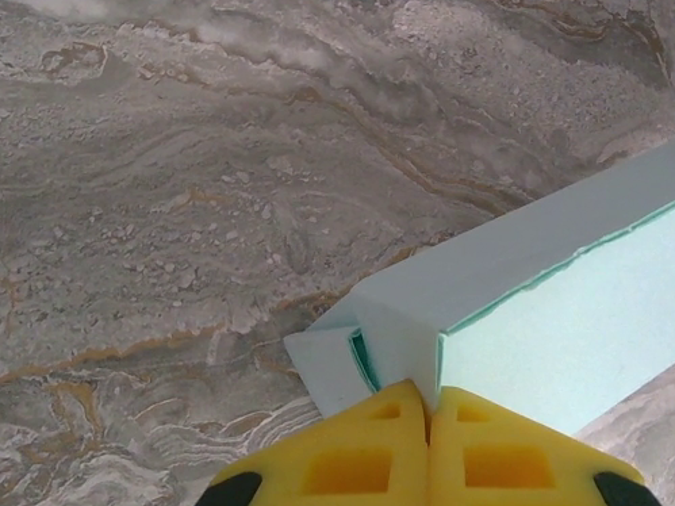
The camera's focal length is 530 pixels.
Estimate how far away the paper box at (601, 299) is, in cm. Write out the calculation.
Actual size ≈ 5.3 cm
Edge pixels: (554, 194), (640, 386)
Size in the image = sqrt((640 - 554)^2 + (386 - 194)^2) = 210 px
Depth = focal length * actual size / size in the image = 530 * 5.3 / 210 = 13.4 cm
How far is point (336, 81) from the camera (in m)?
0.234
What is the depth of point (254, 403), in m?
0.190
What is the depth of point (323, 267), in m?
0.211
